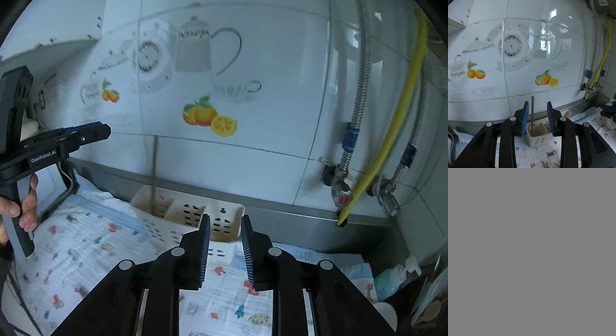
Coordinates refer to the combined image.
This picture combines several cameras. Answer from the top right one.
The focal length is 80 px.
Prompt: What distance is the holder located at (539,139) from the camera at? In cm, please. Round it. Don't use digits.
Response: twenty-two centimetres

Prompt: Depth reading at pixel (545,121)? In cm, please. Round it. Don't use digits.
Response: twenty-eight centimetres

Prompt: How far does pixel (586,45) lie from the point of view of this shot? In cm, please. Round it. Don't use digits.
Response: twenty-eight centimetres

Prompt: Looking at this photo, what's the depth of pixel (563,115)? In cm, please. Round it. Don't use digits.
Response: thirty-one centimetres

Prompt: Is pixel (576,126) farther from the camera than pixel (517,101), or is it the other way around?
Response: pixel (517,101)

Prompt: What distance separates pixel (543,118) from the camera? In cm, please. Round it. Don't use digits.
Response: twenty-seven centimetres

